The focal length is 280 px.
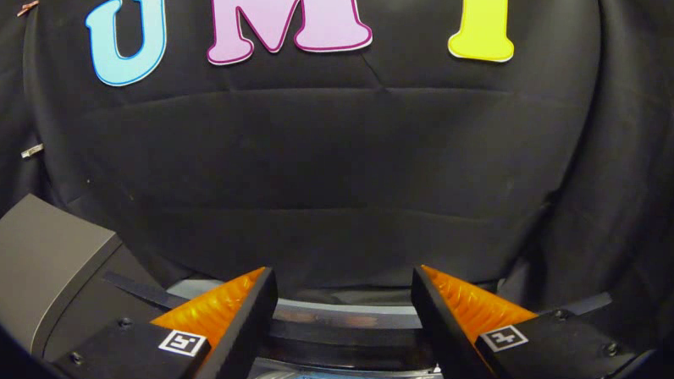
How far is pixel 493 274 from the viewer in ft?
2.848

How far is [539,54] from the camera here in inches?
16.43

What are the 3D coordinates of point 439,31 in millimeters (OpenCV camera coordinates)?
(199, -348, 430)

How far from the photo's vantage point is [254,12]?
43.2 cm

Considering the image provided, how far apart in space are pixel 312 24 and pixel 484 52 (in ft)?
1.175

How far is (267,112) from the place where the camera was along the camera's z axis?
57.3 cm

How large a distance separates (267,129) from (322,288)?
2.198ft

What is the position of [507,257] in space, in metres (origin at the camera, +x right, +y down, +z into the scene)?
(0.586, 0.287, 0.809)

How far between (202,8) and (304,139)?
0.427 m

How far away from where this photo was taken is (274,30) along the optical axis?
1.497 ft

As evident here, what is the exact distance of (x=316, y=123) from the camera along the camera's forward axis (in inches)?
22.91

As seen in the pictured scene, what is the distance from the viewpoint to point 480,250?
2.598 feet

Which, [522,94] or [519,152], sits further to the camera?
[519,152]

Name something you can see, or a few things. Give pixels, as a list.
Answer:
- grey lid (37, 265)
- top-loading washing machine (338, 337)

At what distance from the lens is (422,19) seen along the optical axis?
1.371ft

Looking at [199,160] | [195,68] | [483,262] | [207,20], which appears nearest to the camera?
[207,20]

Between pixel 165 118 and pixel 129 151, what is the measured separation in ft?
0.721

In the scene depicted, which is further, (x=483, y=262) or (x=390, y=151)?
(x=483, y=262)
